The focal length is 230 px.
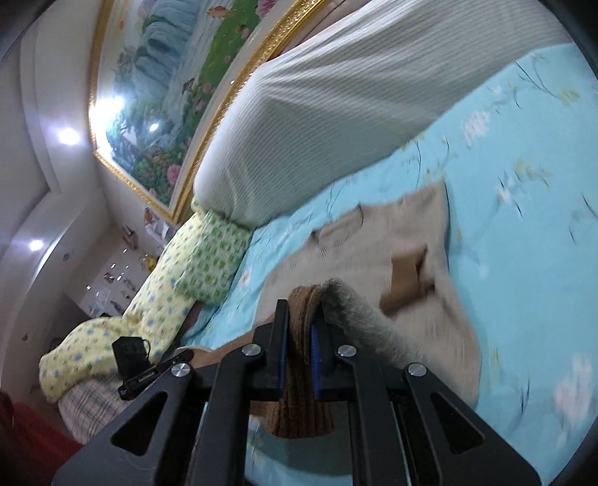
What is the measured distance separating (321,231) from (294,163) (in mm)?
210

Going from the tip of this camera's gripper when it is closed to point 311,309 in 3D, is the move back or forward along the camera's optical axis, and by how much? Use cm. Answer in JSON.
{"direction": "back", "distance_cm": 2.6}

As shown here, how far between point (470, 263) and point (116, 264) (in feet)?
10.896

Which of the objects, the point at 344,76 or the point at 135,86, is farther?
the point at 135,86

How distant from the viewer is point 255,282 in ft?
2.174

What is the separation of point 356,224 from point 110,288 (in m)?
3.091

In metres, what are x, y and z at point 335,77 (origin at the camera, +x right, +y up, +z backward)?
(0.083, 0.358, -0.387)

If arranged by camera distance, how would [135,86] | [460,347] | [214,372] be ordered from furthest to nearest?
[135,86], [460,347], [214,372]

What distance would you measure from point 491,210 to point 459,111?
0.248 meters

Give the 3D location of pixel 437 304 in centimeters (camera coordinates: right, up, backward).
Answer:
(14.4, -6.0, -19.8)

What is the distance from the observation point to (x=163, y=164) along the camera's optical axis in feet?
3.604

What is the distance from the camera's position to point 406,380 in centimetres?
6.1

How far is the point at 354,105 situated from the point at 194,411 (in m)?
0.534

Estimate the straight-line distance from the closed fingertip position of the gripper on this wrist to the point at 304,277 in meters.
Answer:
0.330

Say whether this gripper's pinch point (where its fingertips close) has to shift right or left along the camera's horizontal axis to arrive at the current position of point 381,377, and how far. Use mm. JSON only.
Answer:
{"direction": "right", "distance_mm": 26}

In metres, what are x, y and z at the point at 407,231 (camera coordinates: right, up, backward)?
(0.166, 0.022, -0.313)

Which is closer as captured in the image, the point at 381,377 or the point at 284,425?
the point at 381,377

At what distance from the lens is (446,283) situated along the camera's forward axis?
195 mm

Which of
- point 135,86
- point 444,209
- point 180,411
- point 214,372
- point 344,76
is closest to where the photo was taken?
point 180,411

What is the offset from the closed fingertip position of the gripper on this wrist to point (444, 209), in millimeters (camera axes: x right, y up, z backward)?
(195, 85, -128)

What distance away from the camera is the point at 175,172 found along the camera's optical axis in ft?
3.668

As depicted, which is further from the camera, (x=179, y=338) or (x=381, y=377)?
(x=179, y=338)

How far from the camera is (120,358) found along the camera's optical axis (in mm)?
216

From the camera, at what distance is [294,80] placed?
0.422m

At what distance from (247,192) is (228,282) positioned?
33.9 centimetres

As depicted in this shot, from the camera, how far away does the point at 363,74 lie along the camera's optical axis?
36.1 centimetres

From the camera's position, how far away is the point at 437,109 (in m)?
0.346
